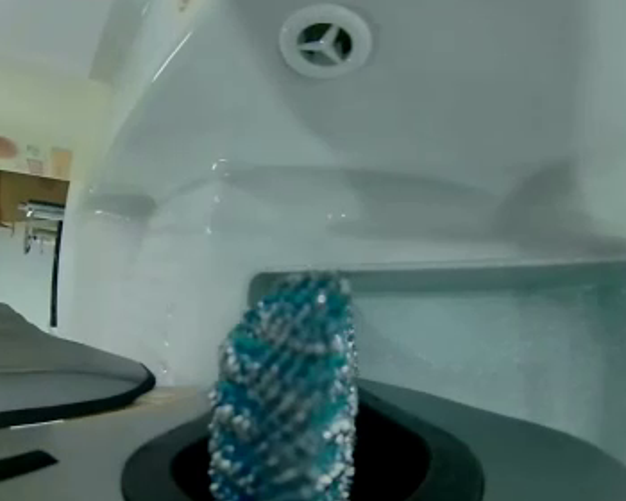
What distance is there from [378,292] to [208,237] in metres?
0.102

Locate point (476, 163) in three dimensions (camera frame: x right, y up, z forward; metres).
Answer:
(0.074, 0.039, 0.108)

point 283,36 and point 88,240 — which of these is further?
point 88,240

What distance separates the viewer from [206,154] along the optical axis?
136mm

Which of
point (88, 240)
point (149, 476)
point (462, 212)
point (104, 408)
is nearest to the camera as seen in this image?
point (149, 476)

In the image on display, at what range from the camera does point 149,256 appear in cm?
20.8

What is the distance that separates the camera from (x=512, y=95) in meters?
0.070

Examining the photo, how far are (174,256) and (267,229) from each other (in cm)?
7.6

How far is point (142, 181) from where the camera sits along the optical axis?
7.33 inches

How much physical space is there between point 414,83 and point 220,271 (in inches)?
5.16

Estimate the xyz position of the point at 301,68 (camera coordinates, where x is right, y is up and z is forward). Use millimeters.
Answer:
(-4, 58, 76)

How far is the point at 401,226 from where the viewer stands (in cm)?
14.4

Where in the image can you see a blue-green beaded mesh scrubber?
(287, 403)

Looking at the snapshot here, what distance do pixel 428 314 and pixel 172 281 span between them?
0.161 m

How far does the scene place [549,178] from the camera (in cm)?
9.8

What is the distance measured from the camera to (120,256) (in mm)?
239

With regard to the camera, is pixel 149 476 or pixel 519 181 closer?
pixel 149 476

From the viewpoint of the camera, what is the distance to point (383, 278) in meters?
0.118
